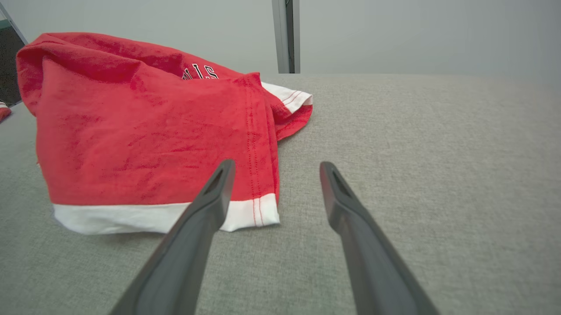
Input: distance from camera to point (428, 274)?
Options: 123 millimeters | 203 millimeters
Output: 123 millimeters
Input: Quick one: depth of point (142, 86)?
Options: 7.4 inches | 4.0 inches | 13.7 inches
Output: 7.4 inches
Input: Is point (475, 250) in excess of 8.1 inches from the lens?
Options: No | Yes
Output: No
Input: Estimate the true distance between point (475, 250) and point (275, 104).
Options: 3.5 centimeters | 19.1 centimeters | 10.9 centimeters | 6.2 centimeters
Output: 19.1 centimeters
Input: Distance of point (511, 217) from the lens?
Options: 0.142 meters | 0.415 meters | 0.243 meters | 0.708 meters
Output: 0.142 meters
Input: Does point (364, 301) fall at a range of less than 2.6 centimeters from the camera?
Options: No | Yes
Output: No
